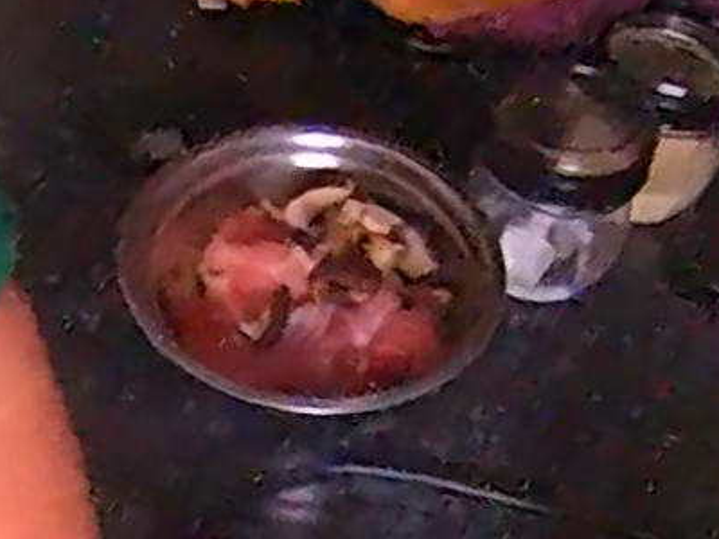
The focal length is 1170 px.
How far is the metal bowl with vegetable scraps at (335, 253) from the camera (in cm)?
52.3
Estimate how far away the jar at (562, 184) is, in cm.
55.1
